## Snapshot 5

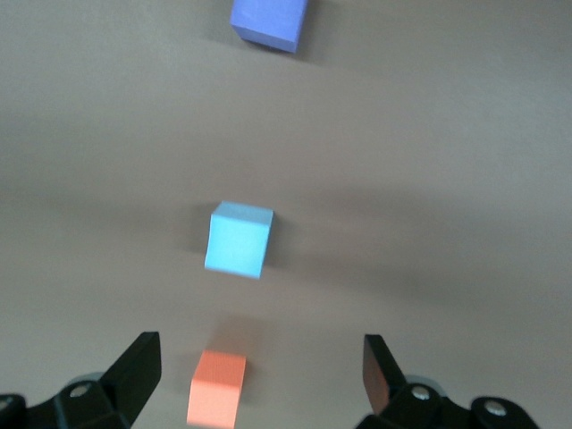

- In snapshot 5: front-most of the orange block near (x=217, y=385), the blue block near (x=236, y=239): the blue block
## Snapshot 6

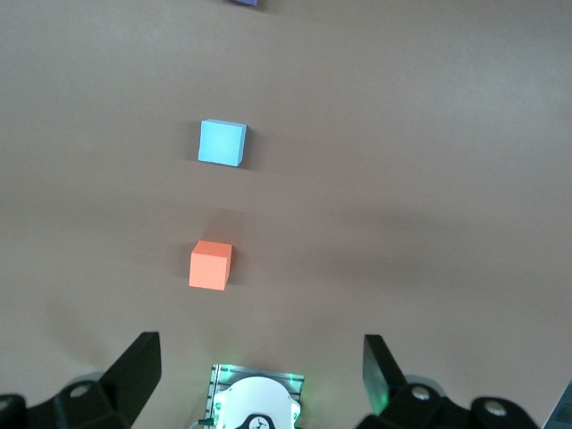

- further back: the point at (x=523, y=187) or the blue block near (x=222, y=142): the point at (x=523, y=187)
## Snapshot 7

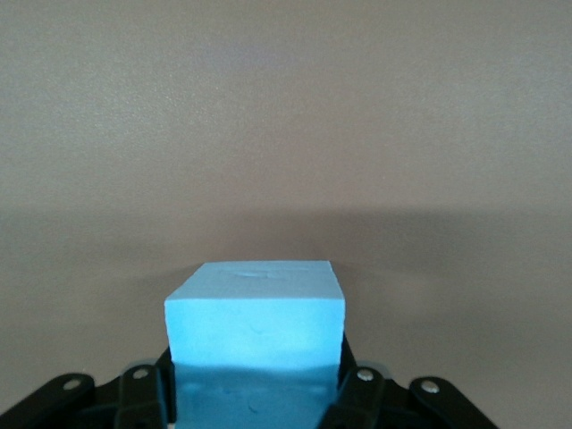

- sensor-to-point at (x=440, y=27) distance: 15.9 centimeters
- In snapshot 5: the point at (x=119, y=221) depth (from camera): 41.9 centimeters
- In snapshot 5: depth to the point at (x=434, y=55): 36.2 centimeters
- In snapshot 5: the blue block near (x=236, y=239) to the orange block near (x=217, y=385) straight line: 19.6 centimeters
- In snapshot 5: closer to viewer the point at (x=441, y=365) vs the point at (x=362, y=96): the point at (x=362, y=96)
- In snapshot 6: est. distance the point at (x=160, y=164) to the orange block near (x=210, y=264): 19.1 centimeters
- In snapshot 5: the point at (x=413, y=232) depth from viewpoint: 41.8 centimeters
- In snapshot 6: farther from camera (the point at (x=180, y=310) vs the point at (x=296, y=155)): the point at (x=180, y=310)
